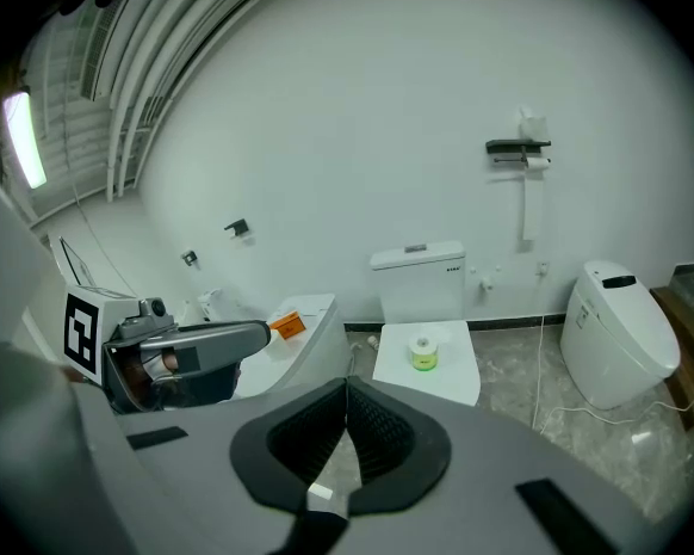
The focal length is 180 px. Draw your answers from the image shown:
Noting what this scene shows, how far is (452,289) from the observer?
2.132 ft

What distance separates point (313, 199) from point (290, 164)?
0.264 meters

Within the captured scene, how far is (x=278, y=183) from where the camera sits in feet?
3.461

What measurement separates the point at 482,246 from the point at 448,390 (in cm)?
74.9

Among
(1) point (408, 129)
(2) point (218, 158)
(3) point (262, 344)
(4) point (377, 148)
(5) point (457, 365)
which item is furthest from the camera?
(2) point (218, 158)

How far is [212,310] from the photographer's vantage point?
53.56 inches

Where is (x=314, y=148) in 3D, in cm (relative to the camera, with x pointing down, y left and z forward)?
(-71.7, 17.9, 88.0)

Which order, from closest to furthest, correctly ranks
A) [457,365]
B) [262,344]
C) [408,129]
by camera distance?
1. [262,344]
2. [457,365]
3. [408,129]

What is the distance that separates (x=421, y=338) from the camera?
1.778 ft

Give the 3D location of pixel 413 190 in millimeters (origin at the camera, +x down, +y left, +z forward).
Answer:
(-437, -329, 827)

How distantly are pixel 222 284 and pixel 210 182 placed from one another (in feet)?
3.760

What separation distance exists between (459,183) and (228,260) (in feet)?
6.380

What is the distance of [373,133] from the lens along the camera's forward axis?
0.751 metres

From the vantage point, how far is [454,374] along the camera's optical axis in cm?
49.0

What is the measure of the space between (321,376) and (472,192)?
1.186 metres

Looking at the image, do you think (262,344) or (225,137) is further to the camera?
(225,137)

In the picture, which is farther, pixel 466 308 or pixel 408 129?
pixel 466 308

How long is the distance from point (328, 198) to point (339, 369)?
101.9cm

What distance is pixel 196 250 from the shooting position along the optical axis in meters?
1.733

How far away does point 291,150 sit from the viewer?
3.032 feet

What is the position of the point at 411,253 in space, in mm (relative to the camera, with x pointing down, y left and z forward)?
(-93, -250, 671)

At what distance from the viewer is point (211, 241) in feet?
5.112
